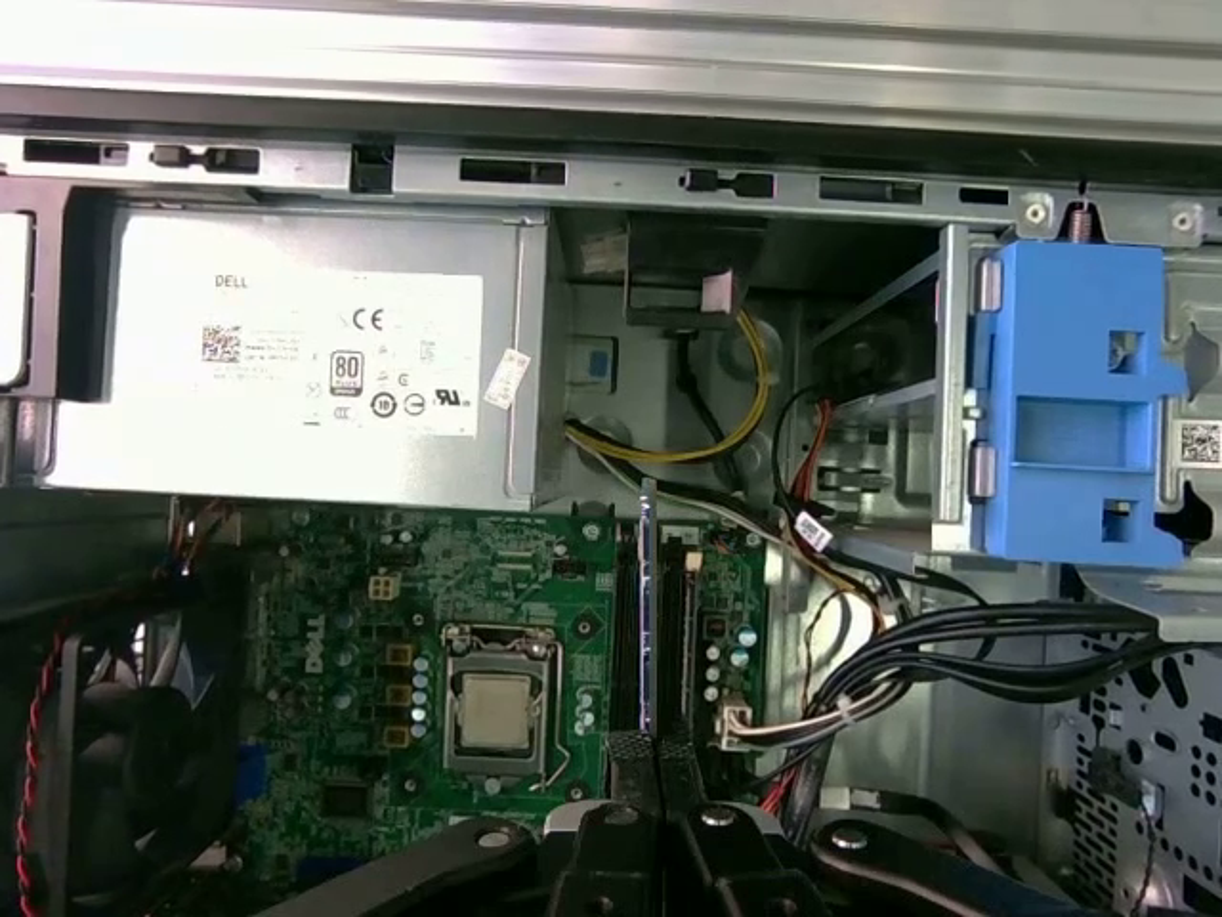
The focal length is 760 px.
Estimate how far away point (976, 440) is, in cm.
19.7
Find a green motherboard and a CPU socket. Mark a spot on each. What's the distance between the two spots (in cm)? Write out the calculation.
Green motherboard: at (430, 648), depth: about 33.9 cm
CPU socket: at (503, 669), depth: about 33.6 cm
Offset across the image: about 3.4 cm
Depth offset = 33.9 - 33.6 = 0.3 cm
Total distance = sqrt(offset across the image^2 + depth offset^2) = sqrt(3.4^2 + 0.3^2) = 3.4 cm
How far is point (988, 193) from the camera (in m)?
0.194
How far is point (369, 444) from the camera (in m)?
0.201
